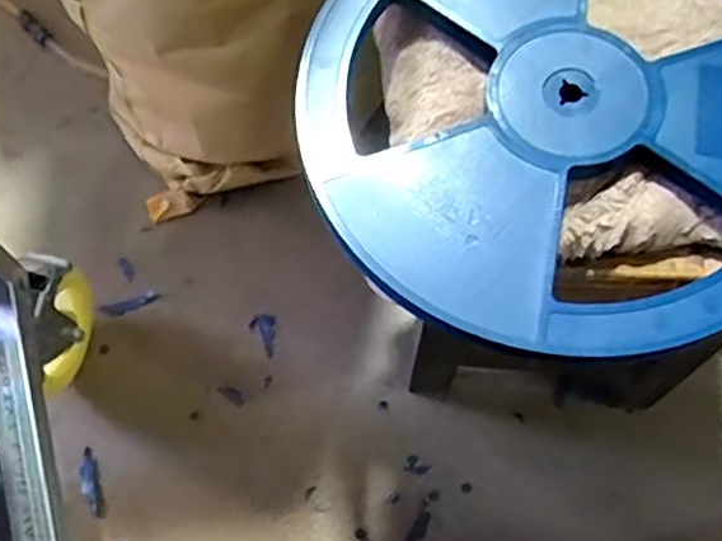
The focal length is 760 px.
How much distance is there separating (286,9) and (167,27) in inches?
3.79

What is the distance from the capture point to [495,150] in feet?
1.520

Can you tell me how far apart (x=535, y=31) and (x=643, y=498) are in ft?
1.399

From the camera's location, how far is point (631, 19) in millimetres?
525

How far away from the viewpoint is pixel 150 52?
2.172 ft

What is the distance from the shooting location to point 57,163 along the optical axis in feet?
2.718

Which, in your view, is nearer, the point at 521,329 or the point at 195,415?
the point at 521,329

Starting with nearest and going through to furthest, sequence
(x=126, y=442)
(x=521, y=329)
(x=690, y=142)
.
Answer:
(x=521, y=329) → (x=690, y=142) → (x=126, y=442)

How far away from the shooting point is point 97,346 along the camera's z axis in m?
0.733

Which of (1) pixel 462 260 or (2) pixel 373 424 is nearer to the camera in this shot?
(1) pixel 462 260

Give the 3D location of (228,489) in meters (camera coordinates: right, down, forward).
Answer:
(-0.124, 0.204, 0.685)

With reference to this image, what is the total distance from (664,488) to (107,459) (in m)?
0.514

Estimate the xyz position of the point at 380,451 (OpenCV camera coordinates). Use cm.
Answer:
(1.8, 17.0, 69.6)

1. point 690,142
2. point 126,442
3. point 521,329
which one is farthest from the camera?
point 126,442

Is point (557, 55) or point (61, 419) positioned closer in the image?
point (557, 55)

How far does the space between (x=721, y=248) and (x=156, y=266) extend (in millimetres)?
519

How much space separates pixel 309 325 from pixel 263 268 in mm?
77

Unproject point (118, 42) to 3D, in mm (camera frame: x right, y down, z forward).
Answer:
(-210, -193, 679)

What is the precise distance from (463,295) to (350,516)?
1.087ft

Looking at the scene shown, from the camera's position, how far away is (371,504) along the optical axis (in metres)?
0.679

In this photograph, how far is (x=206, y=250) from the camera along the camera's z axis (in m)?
0.775

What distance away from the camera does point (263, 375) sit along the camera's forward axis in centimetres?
72.6

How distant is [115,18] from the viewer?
645 mm
